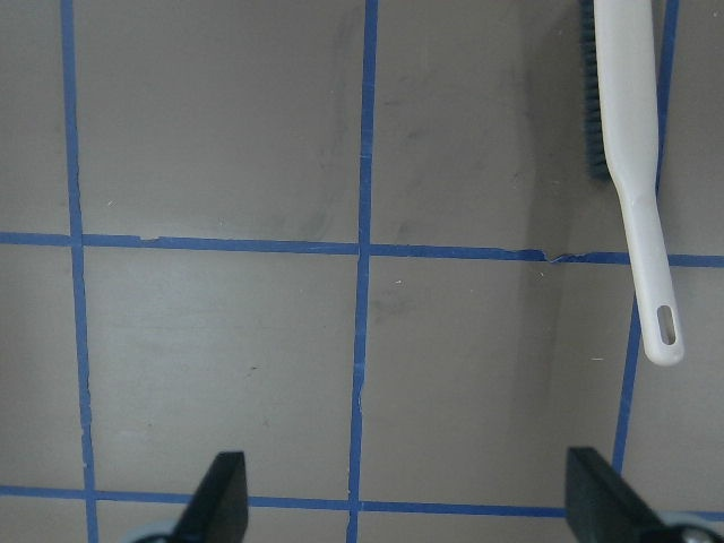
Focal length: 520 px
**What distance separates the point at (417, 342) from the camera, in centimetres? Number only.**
45.9

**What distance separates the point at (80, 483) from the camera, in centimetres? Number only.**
48.7

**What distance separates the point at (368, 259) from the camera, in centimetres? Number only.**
44.7

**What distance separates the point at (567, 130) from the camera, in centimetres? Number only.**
42.7

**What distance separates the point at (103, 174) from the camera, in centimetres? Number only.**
43.7

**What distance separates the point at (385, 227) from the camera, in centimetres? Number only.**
44.2

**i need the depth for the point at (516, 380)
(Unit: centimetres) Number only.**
46.4

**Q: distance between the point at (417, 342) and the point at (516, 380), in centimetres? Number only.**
9.5

